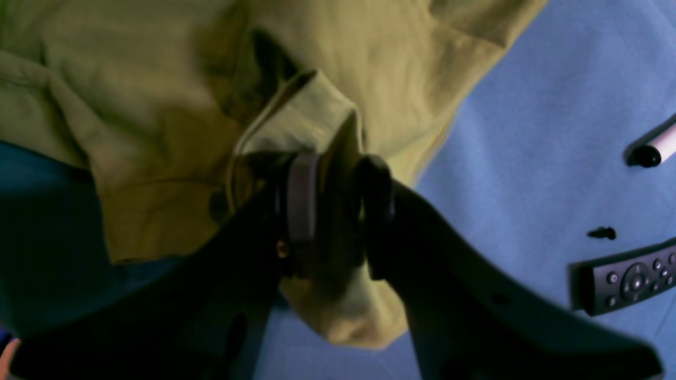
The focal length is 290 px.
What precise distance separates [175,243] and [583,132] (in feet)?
0.85

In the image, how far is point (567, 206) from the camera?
203 millimetres

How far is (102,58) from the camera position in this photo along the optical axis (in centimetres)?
12.6

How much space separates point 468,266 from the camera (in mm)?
62

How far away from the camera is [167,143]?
134mm

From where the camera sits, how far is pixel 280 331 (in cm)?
18.6

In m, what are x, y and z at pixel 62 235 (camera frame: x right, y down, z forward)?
(-0.150, 0.024, 0.155)

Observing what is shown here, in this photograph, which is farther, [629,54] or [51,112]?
[629,54]

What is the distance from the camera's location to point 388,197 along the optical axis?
85 mm

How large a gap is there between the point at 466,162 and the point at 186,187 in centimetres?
16.3

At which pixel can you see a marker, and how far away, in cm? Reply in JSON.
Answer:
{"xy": [655, 148], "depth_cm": 19.7}

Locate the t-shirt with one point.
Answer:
(312, 122)

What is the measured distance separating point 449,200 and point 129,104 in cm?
18.2

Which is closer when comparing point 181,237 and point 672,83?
point 181,237

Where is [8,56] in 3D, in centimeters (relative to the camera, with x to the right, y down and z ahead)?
(-13.9, -5.7, 11.9)

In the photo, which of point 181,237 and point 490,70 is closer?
point 181,237

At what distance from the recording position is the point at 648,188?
0.21 meters

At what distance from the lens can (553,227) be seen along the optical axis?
0.20 meters

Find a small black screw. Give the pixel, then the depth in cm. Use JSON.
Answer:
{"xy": [601, 232], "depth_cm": 21.1}

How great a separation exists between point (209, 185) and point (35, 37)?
0.10 m

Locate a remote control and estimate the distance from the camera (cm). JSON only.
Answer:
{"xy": [628, 277], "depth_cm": 20.8}
